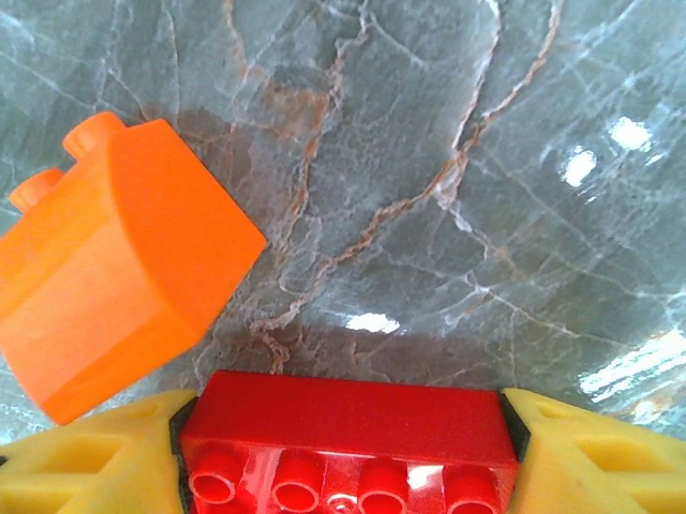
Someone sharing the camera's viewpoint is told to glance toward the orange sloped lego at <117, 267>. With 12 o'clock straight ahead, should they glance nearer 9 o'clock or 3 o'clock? 9 o'clock
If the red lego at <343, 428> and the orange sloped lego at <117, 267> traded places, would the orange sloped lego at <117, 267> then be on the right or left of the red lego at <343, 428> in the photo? right
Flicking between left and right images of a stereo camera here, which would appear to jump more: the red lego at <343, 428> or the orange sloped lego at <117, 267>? the orange sloped lego
